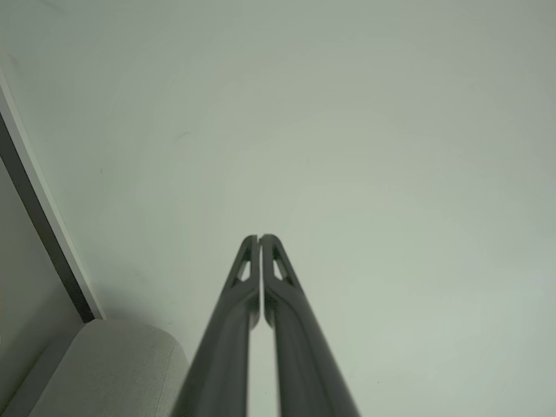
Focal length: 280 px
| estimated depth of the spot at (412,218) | 651 millimetres |
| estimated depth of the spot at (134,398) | 498 millimetres |
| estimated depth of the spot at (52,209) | 574 millimetres |
